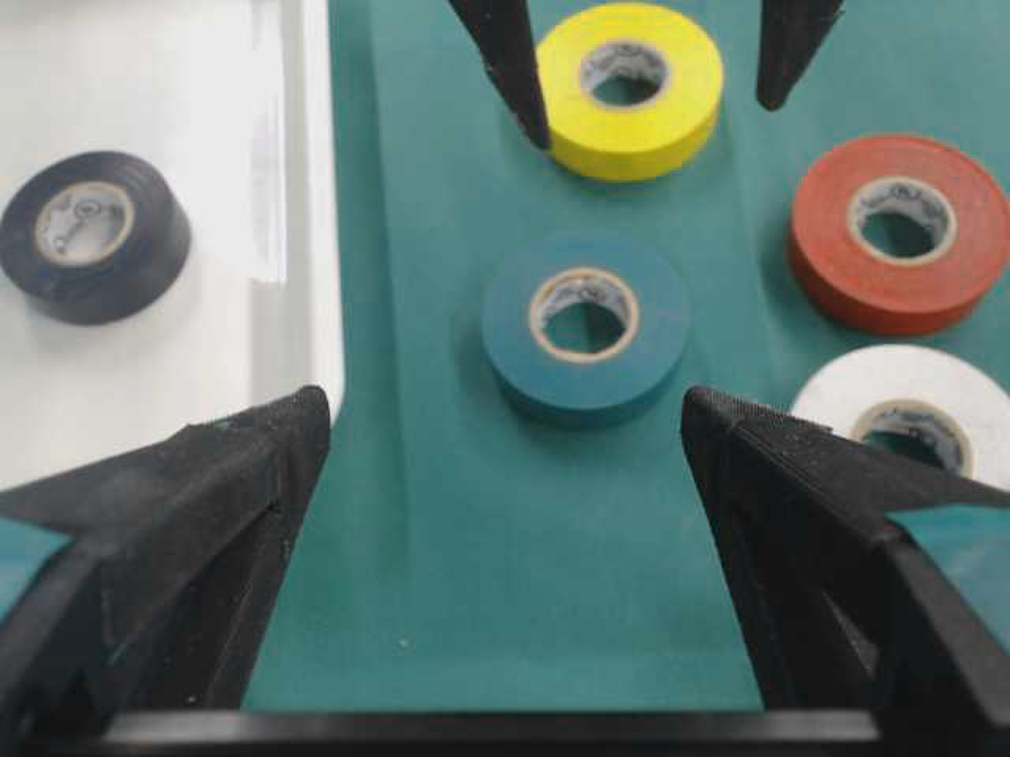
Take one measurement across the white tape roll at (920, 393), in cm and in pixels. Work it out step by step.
Physical size ≈ 2.9 cm
Edges: (905, 435), (933, 351)
Size in pixels = √((933 - 905)² + (435 - 351)²) = 89 px
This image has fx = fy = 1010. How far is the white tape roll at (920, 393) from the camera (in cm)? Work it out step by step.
Depth = focal length × physical size / size in pixels = 1010 × 2.9 / 89 = 32.9 cm
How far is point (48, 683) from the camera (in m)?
0.088
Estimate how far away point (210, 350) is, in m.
0.368
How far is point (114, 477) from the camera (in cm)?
11.4
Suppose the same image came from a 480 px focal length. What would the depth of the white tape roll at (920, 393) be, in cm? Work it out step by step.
Depth = focal length × physical size / size in pixels = 480 × 2.9 / 89 = 15.6 cm
